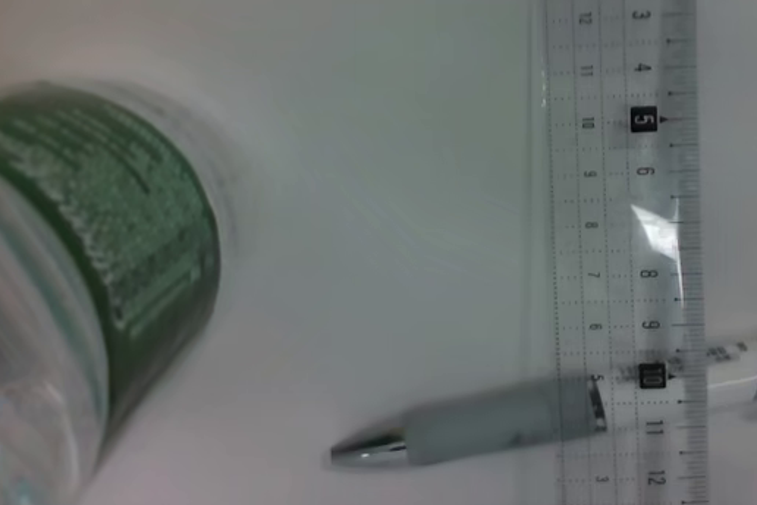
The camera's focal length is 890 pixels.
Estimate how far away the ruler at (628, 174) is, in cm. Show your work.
True size ≈ 2.9 cm
Opposite edges: (548, 177), (698, 173)
Apparent size = sqrt((698 - 548)^2 + (177 - 173)^2) = 150 px
Depth = focal length * true size / apparent size = 890 * 2.9 / 150 = 17.2 cm
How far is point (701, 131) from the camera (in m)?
0.18
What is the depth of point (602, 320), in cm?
18.2
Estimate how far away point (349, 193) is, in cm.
18.0
